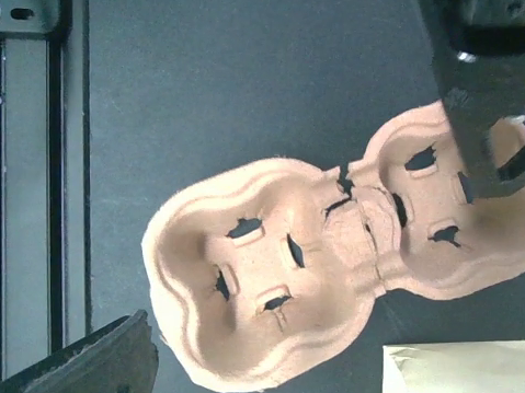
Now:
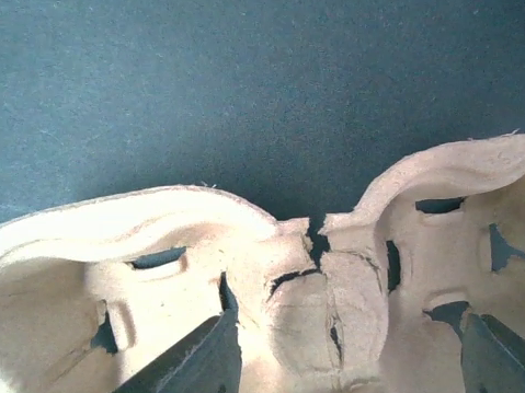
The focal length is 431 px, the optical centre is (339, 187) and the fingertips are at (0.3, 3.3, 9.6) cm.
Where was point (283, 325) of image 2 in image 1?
[337, 233]
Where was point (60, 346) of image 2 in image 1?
[203, 282]
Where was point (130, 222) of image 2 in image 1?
[244, 182]
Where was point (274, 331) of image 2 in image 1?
[333, 238]
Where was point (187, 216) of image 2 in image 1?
[273, 175]
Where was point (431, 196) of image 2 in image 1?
[410, 151]
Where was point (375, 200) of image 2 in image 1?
[374, 149]
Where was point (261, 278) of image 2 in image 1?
[318, 211]
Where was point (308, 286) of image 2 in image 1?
[347, 207]
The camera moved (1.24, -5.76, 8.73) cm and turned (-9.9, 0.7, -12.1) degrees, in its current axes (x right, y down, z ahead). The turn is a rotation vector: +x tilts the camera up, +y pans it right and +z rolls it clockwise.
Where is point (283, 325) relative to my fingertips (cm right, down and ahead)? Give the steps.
Same point in image 1: (337, 233)
Lens distortion: small
With the camera's turn undone = (337, 233) rotated by (9.9, -0.7, 12.1) degrees = (330, 157)
Disparity in y = 157 - 325 = -168 px
Pixels from centre = 157 - 187 = -30 px
Depth = (focal length × move down - pixels from centre × move ahead) / disparity = (431 × (-5.76) - (-30) × 8.73) / (-168) = (-2482.56 - (-261.9)) / (-168) = -2220.66 / (-168) = 13.2 cm
Right of the camera = (x - centre x) × depth / focal length = (283 - 339) × 13.2 / 431 = -1.7 cm
Down from the camera = (y - centre y) × depth / focal length = (325 - 187) × 13.2 / 431 = 4.2 cm
Offset = (right, down, depth) - fingertips = (-1.7, 4.2, 13.2) - (0.3, 3.3, 9.6) = (-2.0, 0.9, 3.6) cm
If I closed now, would that point be between the fingertips? no
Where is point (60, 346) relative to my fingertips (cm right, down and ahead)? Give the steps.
Same point in image 1: (203, 282)
Lens distortion: small
With the camera's turn undone = (203, 282) rotated by (9.9, -0.7, 12.1) degrees = (191, 176)
Disparity in y = 176 - 346 = -170 px
Pixels from centre = 176 - 187 = -11 px
Depth = (focal length × move down - pixels from centre × move ahead) / disparity = (431 × (-5.76) - (-11) × 8.73) / (-170) = (-2482.56 - (-96.03)) / (-170) = -2386.53 / (-170) = 14.0 cm
Right of the camera ≈ -9.2 cm
Down from the camera ≈ 5.3 cm
Offset = (right, down, depth) - fingertips = (-9.2, 5.3, 14.0) - (0.3, 3.3, 9.6) = (-9.5, 2.0, 4.4) cm
If I closed now, would that point be between the fingertips? no
